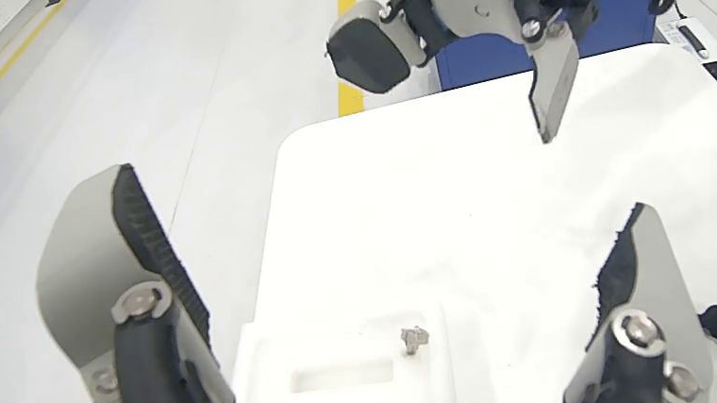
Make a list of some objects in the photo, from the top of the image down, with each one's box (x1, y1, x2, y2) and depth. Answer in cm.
- small metal part: [111, 281, 173, 325], 8.4 cm
- small metal part: [401, 327, 429, 356], 39.7 cm

